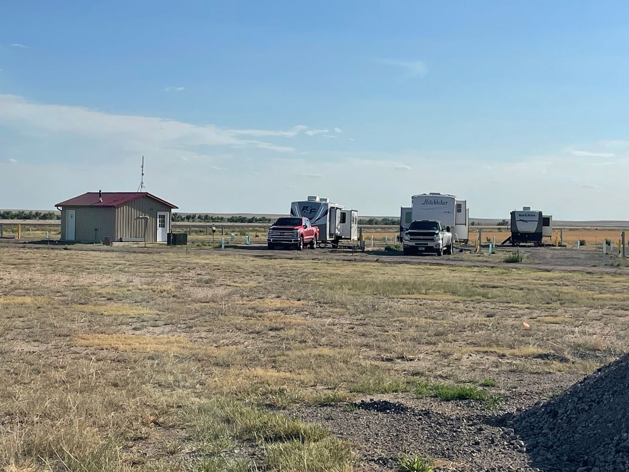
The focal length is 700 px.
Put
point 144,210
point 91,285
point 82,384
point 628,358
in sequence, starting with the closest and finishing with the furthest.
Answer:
point 628,358
point 82,384
point 91,285
point 144,210

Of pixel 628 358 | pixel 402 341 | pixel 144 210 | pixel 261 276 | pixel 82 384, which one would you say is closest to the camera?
pixel 628 358

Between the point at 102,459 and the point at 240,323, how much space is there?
7.10 m

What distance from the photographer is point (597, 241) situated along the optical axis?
64125 mm

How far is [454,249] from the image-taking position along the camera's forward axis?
128 ft

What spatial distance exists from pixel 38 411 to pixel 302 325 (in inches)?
241

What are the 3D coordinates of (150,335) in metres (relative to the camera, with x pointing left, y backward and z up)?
(2.57, -10.97, -1.56)

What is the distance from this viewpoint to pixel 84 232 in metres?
41.4

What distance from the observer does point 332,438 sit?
18.8 ft

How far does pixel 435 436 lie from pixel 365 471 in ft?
3.37

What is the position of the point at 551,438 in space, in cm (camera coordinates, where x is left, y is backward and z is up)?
(-188, -555, -161)

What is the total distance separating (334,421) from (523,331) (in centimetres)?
647

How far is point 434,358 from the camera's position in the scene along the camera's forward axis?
31.2 ft

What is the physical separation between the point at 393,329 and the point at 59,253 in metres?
22.7

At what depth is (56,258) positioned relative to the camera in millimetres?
27438

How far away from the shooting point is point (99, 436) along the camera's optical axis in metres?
5.75

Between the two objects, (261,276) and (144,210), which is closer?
(261,276)

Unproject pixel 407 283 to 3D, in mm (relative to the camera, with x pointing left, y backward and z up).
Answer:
(-2533, -19125, -1286)

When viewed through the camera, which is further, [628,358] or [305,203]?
[305,203]

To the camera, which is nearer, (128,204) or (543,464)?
(543,464)

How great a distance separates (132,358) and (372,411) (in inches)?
150

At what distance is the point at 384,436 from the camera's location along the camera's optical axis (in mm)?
5801

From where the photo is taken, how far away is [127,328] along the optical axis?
11641mm
